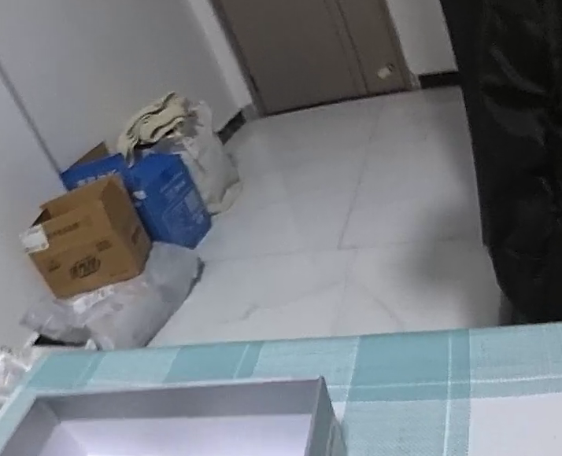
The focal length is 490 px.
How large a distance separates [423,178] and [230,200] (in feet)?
2.185

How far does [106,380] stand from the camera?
1.160 ft

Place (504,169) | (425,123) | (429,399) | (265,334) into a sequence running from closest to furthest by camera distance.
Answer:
(429,399), (504,169), (265,334), (425,123)

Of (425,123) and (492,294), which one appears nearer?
(492,294)

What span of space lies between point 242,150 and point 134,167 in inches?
35.91

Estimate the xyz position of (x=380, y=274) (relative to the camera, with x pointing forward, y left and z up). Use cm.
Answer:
(109.8, -22.9, -10.0)

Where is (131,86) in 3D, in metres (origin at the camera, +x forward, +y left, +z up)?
(1.753, 0.538, 0.561)

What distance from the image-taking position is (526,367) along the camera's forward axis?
248mm

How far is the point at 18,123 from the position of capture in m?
1.222

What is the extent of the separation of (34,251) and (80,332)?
0.243 meters

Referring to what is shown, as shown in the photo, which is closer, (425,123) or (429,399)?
(429,399)

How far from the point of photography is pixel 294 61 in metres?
2.426

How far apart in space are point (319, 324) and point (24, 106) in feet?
3.357

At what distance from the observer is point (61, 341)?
44.29 inches

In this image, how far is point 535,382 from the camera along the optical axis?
0.236 m

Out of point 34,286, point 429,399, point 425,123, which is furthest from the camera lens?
point 425,123

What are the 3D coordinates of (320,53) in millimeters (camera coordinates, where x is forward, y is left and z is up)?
(2364, -227, 896)

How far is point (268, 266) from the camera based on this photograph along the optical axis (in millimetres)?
1263

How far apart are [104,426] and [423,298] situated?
82.9 centimetres

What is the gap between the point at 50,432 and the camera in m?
0.257

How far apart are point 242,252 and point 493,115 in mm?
1052

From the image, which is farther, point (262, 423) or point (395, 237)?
point (395, 237)

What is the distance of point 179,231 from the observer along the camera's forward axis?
55.39 inches
